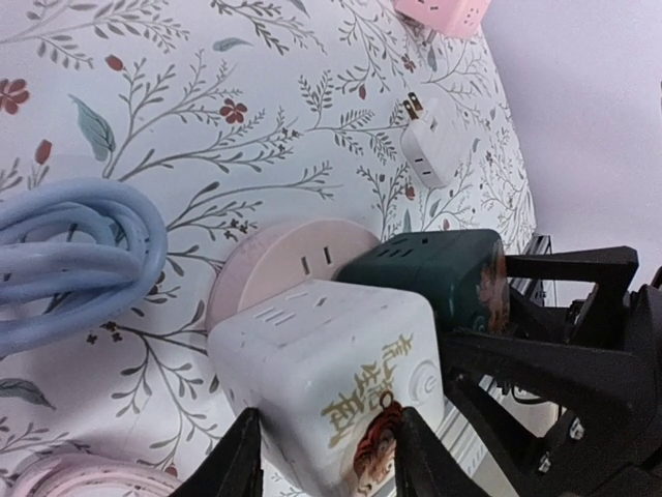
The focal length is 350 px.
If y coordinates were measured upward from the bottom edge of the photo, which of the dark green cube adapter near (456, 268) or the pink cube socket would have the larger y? The pink cube socket.
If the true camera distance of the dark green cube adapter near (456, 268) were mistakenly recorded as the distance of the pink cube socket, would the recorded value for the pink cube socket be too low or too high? Too low.
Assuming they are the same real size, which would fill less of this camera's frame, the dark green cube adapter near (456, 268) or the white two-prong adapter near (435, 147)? The white two-prong adapter.
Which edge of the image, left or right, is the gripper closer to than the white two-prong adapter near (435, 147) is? Left.
